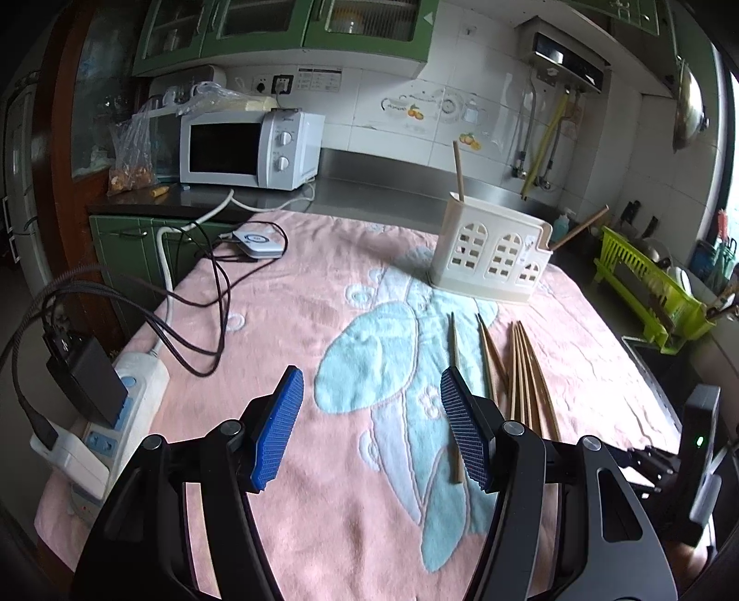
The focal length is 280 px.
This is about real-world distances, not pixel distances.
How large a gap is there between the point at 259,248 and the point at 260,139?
0.489 meters

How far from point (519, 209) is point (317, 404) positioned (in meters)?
1.230

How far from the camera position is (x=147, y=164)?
0.700m

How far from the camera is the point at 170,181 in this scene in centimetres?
80.0

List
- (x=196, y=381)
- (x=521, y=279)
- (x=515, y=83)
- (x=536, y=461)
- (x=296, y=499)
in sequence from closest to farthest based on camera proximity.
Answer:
1. (x=536, y=461)
2. (x=296, y=499)
3. (x=196, y=381)
4. (x=521, y=279)
5. (x=515, y=83)

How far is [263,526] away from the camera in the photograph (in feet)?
0.454

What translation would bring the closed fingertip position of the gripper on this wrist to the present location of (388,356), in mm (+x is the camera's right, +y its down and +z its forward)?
(17, 27, 175)

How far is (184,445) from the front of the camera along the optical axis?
0.064 meters

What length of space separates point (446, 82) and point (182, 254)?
1123 mm

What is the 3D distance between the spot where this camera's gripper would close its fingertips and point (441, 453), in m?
0.146

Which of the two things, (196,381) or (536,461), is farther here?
(196,381)

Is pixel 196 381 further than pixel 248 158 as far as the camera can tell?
No

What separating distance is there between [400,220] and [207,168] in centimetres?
64.9

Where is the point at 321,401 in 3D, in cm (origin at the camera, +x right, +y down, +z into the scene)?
(-4.6, 9.2, 24.1)

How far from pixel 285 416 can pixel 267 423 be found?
16 millimetres

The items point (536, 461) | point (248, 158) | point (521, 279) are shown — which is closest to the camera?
point (536, 461)

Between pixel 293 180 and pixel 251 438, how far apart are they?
0.822 meters

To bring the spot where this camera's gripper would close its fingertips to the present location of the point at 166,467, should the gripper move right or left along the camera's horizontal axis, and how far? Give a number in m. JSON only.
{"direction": "left", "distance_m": 0.055}

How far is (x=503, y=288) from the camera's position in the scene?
1.434 ft

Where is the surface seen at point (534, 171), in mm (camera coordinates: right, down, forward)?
(702, -553, 1004)

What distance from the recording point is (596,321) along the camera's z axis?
18.53 inches

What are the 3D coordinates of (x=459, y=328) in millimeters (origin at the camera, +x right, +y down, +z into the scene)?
(116, 40, 367)

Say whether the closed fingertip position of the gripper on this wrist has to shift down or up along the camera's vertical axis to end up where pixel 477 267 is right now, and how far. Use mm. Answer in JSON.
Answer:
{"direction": "up", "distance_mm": 84}

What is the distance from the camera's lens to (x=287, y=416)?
0.092 m

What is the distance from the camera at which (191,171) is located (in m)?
0.744

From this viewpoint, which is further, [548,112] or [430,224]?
[548,112]

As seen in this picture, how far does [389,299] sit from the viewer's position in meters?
0.396
